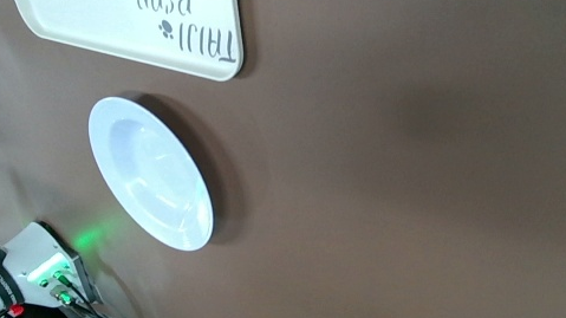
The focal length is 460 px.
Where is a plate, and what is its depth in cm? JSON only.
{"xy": [151, 174], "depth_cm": 61.9}
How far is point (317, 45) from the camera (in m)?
0.376
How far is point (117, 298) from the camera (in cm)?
98.8
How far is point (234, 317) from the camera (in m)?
0.709
